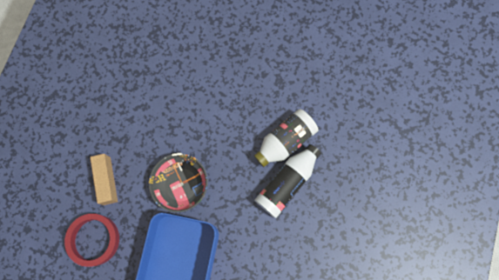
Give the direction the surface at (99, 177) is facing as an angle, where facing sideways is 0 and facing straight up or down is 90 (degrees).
90
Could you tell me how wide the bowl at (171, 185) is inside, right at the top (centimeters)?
11
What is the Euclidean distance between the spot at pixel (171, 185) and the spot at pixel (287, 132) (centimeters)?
25
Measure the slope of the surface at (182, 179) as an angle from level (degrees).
0
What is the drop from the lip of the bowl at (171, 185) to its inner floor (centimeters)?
3
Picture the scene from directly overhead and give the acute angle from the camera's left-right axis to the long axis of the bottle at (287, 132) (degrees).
40
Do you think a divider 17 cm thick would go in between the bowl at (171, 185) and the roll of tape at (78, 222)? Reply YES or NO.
NO
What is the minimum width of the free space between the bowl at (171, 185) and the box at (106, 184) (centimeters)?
7
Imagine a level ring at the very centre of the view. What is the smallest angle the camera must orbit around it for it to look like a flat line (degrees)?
77
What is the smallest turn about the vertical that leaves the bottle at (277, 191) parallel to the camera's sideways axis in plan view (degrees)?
50
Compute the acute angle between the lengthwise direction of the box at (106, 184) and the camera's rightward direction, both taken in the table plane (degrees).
76
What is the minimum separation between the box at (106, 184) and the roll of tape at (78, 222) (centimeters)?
2
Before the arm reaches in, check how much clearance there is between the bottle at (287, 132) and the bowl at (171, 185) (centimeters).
10
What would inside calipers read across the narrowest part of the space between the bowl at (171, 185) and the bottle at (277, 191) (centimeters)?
9
